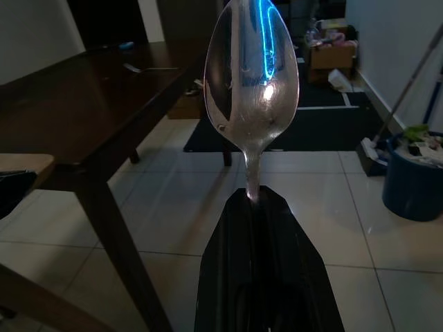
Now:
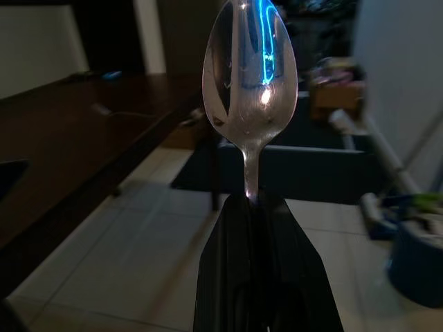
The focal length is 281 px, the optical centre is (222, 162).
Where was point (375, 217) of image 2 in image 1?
[371, 157]
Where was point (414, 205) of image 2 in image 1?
[403, 137]
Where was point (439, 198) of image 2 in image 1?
[425, 129]
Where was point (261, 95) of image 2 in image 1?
moved
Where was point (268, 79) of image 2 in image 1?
moved
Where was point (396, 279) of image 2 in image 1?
[389, 202]
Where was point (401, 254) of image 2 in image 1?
[392, 179]
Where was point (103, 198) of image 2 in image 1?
[152, 127]
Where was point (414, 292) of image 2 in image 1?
[405, 210]
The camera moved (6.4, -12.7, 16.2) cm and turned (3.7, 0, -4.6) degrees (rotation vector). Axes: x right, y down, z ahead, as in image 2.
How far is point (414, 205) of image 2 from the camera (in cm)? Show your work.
In image 1: (403, 137)
Lens distortion: small
Without the rotation = (403, 137) rotated by (-3.7, 0, 4.6) degrees = (403, 170)
Shift in y = 170 − 205 = -35 px
Pixels from centre = 170 − 162 = 8 px
Depth = (focal length × move down − pixels from centre × move ahead) ÷ shift = (281 × (-12.7) − 8 × 16.2) ÷ (-35) = (-3568.7 − 129.6) ÷ (-35) = -3698.3 ÷ (-35) = 105.7 cm
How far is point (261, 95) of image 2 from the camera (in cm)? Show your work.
In image 1: it moved, so can't triangulate
Depth by eye ≈ 11.0 cm
